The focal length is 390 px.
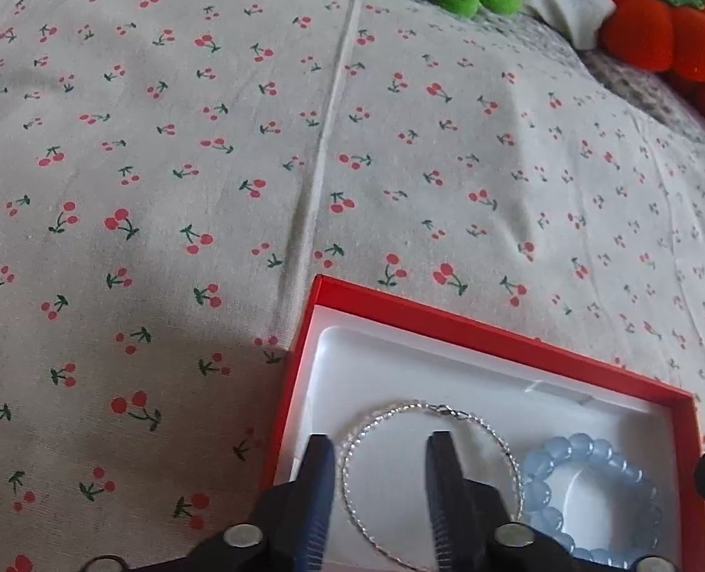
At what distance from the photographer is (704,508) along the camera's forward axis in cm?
13.5

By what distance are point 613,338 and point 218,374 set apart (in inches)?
8.47

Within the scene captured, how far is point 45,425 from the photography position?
5.32 inches

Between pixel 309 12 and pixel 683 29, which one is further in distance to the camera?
pixel 683 29

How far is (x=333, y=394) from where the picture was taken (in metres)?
0.146

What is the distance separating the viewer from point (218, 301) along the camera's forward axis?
7.36 inches

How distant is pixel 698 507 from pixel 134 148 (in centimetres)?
32.2

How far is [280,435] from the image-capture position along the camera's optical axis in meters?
0.120

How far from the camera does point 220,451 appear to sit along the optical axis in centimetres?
15.6

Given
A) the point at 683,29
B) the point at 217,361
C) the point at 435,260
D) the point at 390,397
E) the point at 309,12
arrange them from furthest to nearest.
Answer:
1. the point at 683,29
2. the point at 309,12
3. the point at 435,260
4. the point at 217,361
5. the point at 390,397

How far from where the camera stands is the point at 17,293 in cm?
16.0

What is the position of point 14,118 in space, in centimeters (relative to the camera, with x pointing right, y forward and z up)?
(-20.4, 20.8, 10.4)

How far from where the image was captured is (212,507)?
0.473 ft

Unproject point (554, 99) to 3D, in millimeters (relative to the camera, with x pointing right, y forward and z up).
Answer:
(161, 329, 155)

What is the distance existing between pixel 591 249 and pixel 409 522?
0.235 metres

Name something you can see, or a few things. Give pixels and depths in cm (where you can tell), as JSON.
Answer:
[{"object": "red box", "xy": [486, 338], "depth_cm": 15.7}, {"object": "white liner", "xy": [417, 363], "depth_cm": 15.7}, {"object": "blue bead bracelet", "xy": [592, 495]}, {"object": "silver chain bracelet", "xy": [423, 419]}]

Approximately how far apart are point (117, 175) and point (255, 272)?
91 millimetres

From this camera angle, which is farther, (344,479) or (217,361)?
(217,361)
